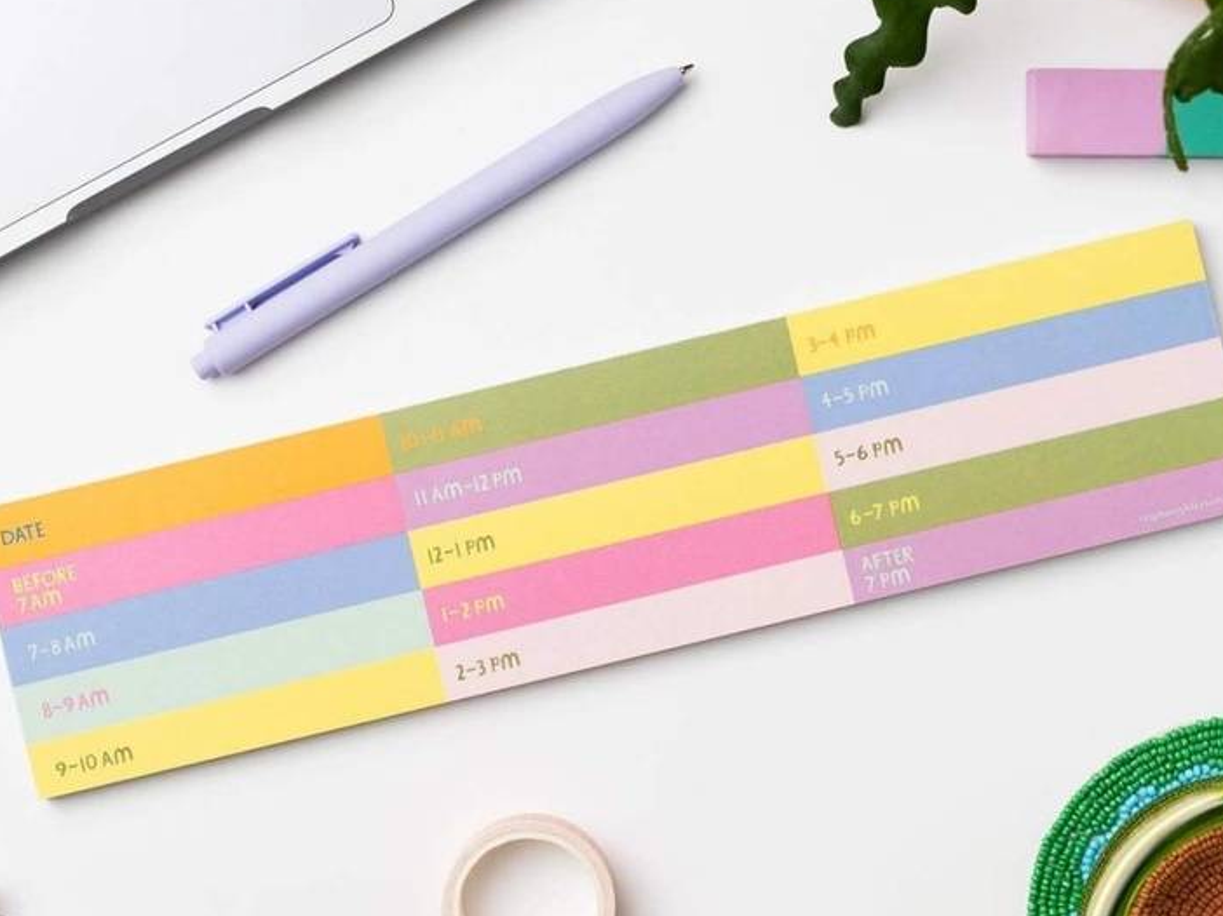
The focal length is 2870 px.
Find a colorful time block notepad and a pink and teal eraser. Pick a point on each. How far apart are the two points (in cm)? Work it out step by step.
Colorful time block notepad: pixel (612, 512), depth: about 70.2 cm
Pink and teal eraser: pixel (1140, 115), depth: about 69.4 cm
Difference across the image: about 16.0 cm
Depth difference = 70.2 - 69.4 = 0.8 cm
Total distance = sqrt(difference across the image^2 + depth difference^2) = sqrt(16.0^2 + 0.8^2) = 16.0 cm
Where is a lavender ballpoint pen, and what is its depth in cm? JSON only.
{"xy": [420, 230], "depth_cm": 69.2}
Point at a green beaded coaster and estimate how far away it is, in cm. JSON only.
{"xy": [1140, 796], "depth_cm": 69.3}
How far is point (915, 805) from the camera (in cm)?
70.0
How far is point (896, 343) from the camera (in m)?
0.701
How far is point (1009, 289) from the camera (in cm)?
70.1
